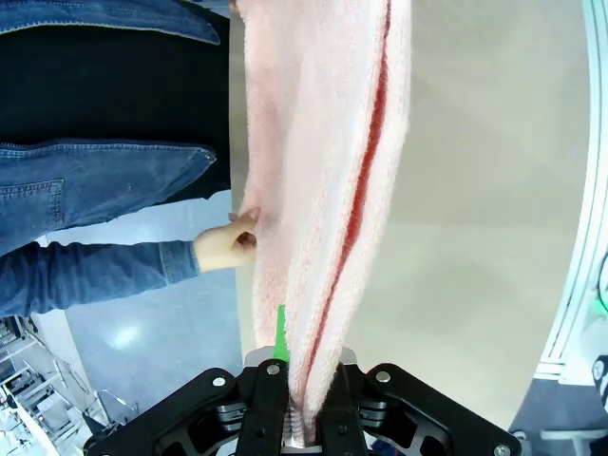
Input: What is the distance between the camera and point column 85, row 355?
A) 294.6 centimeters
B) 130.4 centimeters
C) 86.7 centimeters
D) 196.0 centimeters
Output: A) 294.6 centimeters
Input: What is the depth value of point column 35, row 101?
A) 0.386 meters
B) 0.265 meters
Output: B) 0.265 meters
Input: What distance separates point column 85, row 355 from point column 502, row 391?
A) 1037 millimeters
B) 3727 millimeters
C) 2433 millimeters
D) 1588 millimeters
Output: B) 3727 millimeters
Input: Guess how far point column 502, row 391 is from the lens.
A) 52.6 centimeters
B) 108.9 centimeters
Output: A) 52.6 centimeters
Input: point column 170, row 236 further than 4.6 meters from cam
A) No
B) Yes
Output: A) No
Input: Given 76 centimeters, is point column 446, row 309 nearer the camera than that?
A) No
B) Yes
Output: B) Yes
